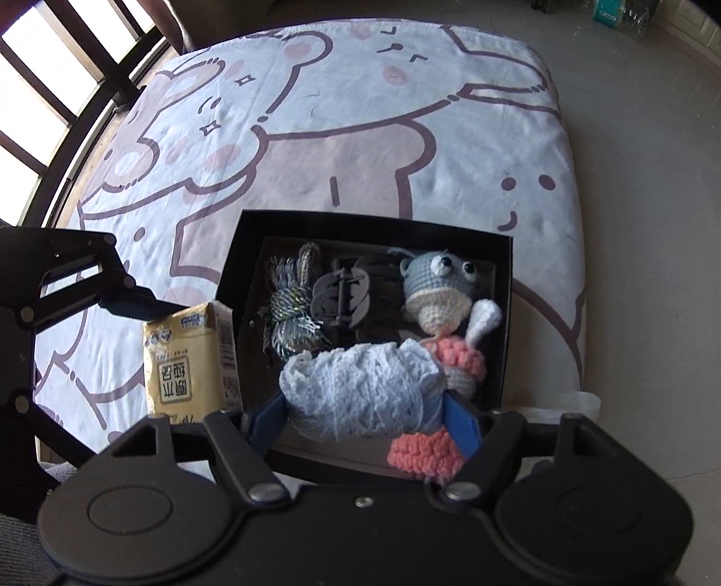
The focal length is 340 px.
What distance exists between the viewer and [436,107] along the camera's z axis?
0.322 metres

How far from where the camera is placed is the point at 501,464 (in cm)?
6.4

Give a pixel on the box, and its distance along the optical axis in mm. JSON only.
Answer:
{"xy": [230, 289], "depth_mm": 234}

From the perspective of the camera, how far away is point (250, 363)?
10.59 inches

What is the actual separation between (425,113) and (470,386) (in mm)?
292

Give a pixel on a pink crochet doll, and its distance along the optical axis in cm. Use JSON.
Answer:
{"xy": [460, 365], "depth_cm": 20.3}

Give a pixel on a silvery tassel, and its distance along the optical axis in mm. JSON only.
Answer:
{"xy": [289, 311], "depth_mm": 240}

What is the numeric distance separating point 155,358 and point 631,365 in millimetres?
563

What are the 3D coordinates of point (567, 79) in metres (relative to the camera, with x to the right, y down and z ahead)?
(0.470, -0.548, 0.538)

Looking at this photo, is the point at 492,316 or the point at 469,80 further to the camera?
the point at 469,80

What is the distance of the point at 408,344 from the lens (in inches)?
5.70

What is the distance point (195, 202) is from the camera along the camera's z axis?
12.89 inches

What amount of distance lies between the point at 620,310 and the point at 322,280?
45.2cm

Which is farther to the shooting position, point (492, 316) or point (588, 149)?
point (588, 149)

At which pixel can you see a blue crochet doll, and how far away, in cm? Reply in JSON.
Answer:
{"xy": [433, 289], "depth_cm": 21.2}

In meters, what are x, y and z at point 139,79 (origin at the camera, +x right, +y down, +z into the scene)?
(-0.611, -0.623, 0.572)

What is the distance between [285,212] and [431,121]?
20.6 centimetres

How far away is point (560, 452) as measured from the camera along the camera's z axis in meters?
0.064

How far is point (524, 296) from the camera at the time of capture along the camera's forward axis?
10.37 inches

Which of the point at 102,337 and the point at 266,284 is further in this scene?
the point at 102,337

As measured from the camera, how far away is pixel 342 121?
0.330 m
